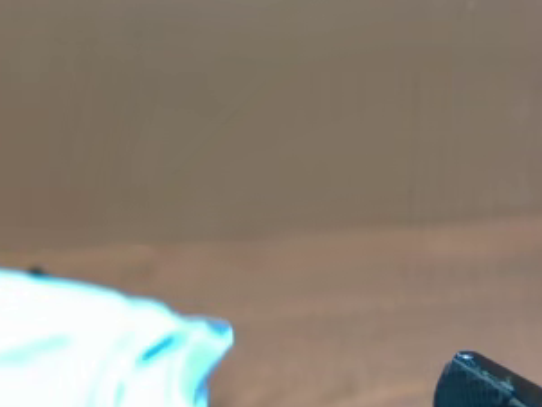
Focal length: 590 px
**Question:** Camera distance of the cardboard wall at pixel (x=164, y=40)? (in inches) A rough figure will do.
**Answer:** 22 inches, roughly.

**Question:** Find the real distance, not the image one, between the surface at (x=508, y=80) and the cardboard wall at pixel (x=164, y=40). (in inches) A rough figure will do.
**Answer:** I'd say 14 inches.

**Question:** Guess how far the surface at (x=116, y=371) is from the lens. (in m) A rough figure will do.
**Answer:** 0.29 metres from the camera.

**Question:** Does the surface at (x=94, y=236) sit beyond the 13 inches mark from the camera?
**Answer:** yep

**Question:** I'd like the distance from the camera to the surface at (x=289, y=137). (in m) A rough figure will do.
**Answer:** The surface at (x=289, y=137) sits about 0.62 metres away.

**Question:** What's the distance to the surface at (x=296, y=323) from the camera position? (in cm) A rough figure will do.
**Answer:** 51 centimetres from the camera.

